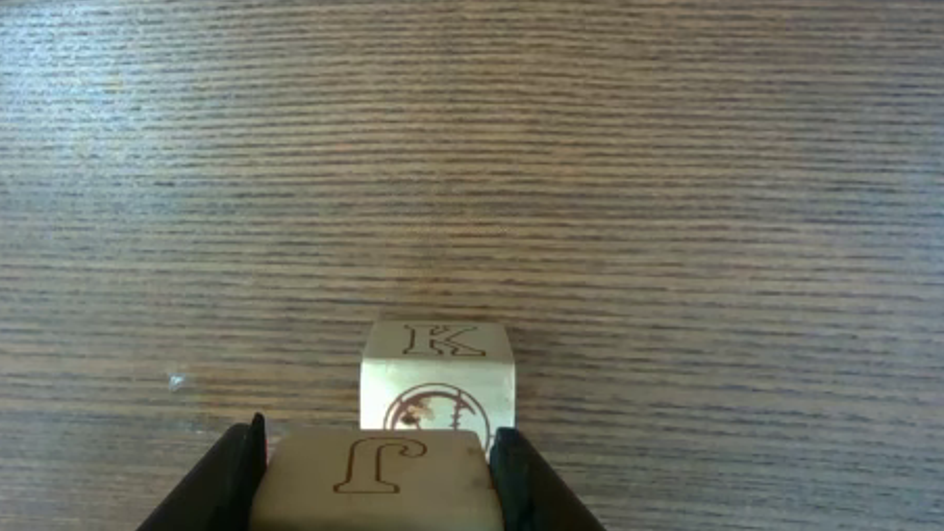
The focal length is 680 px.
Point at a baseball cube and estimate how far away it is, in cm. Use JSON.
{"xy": [438, 363], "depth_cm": 13.5}
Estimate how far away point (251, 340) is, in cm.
16.8
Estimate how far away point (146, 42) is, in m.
0.160
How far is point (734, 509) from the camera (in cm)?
16.2
